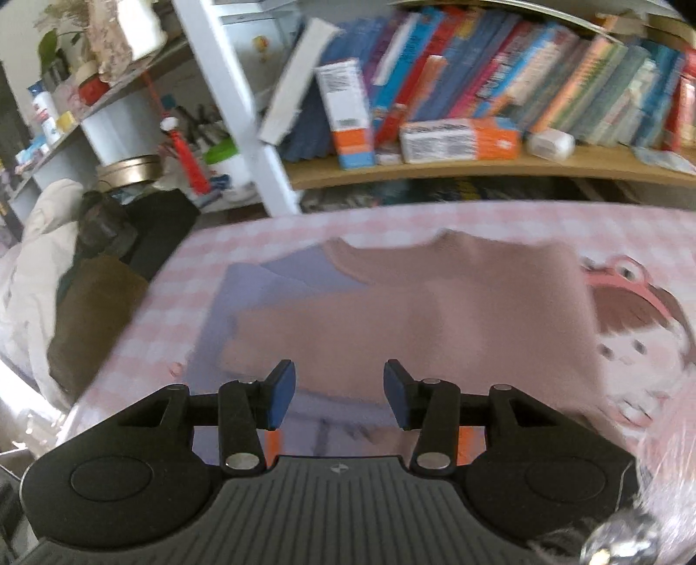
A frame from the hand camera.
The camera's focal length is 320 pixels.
Is the surface at x=411, y=334 more than 400 mm from where the picture was taken?
Answer: Nope
Checking: how far is the surface at x=295, y=320 from my camera right now in mm? Leave out the unit.
Answer: 274
Tell me how far it is between the surface at x=411, y=334 and the surface at x=295, y=320. Answer in mm. Leave out the unit.
Answer: 99
What distance separates the surface at x=560, y=171 from the camera in mm? Leave out the unit.
Answer: 311
